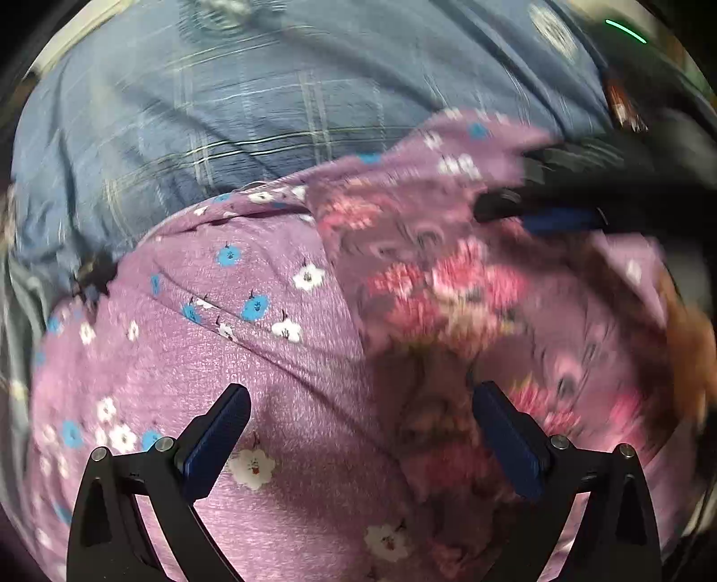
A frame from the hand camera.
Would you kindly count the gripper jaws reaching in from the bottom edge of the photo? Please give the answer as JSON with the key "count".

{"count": 2}

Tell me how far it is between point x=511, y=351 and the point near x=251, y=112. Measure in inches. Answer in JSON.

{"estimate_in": 13.2}

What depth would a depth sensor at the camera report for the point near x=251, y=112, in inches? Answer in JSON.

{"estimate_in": 9.4}

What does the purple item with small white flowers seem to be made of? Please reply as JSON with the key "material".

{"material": "fabric"}

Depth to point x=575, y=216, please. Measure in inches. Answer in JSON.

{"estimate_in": 4.4}

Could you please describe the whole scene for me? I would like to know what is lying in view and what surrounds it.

The view is filled with soft fabric: a purple cloth printed with small white and blue flowers, partly covered by a darker mauve piece with large pink flowers. Behind them lies blue, denim-like fabric with pale stitch-like lines. Two dark gripper jaws reach in from the bottom edge, and a blurry black object and part of a hand appear at the right.

